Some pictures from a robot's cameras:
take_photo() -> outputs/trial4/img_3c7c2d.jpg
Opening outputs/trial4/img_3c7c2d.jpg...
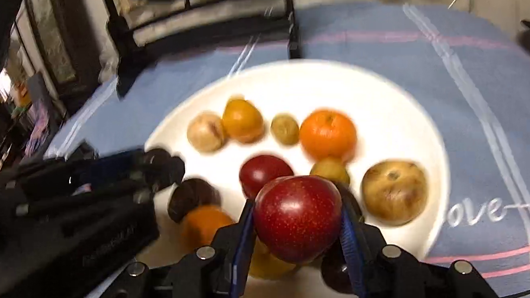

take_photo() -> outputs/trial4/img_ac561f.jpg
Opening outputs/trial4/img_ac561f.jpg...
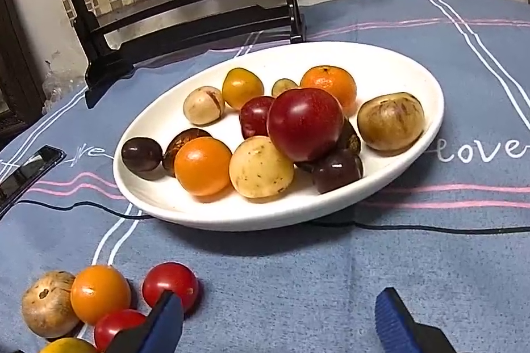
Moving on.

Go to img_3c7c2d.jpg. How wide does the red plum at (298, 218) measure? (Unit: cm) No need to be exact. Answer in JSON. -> {"result_cm": 4}
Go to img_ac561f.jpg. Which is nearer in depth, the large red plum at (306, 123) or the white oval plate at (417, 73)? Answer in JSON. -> {"result": "large red plum"}
